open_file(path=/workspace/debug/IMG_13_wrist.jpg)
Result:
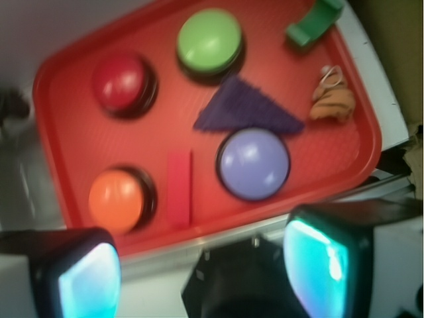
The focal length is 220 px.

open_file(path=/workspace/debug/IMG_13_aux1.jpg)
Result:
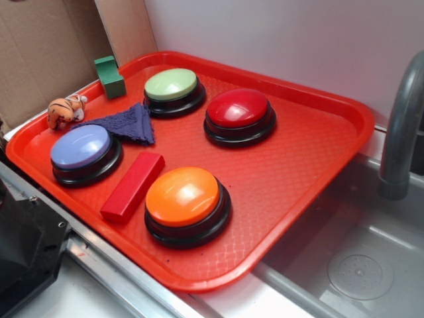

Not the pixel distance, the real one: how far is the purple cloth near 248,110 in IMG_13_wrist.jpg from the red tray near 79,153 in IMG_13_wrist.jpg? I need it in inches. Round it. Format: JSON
{"value_in": 9}

